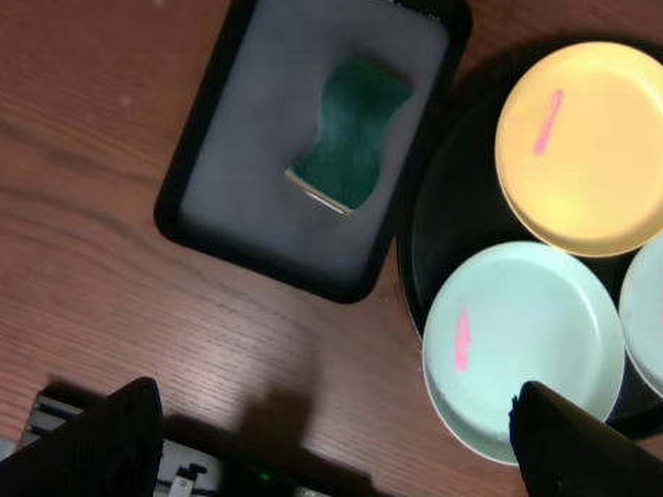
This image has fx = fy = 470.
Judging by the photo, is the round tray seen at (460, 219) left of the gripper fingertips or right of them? Right.
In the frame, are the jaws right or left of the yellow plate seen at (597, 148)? Left.
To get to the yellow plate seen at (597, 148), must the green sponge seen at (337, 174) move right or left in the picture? Right.
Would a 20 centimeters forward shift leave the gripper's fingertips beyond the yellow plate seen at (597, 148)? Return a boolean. False
